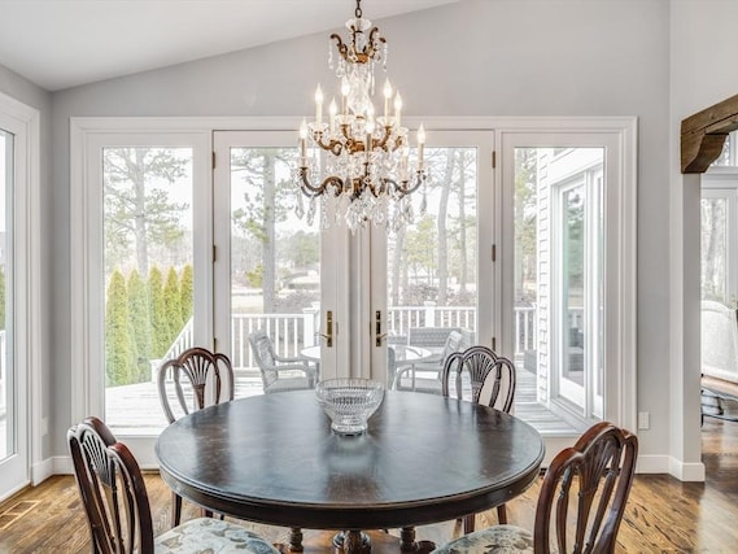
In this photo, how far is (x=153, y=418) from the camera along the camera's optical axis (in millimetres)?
3507

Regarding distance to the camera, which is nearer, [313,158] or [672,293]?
[313,158]

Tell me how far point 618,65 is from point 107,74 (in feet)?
11.1

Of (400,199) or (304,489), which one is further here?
(400,199)

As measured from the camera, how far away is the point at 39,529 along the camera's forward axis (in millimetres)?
2672

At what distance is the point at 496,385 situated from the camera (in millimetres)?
2547

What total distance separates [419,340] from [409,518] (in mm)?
2162

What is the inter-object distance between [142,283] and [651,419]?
3567 mm

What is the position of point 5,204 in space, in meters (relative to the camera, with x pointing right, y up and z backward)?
(-2.20, 0.44, -3.08)

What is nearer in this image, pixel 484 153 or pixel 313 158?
pixel 313 158

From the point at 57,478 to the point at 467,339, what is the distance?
2.88 meters

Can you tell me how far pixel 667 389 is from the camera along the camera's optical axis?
3559mm

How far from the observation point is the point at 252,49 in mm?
3406

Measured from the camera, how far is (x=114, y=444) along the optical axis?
1276mm

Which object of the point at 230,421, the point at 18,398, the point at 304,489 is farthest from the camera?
the point at 18,398

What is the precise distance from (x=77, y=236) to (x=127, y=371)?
963 mm

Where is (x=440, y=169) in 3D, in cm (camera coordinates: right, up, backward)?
(48, 72, -349)

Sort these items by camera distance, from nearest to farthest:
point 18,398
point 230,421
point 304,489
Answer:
1. point 304,489
2. point 230,421
3. point 18,398

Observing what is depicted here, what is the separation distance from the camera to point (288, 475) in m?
1.52

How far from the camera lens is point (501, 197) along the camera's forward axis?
138 inches

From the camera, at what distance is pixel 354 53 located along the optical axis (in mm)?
2103

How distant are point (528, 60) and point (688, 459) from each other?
9.26 feet

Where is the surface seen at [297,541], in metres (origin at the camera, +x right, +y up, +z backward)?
(-0.33, -1.22, -2.39)
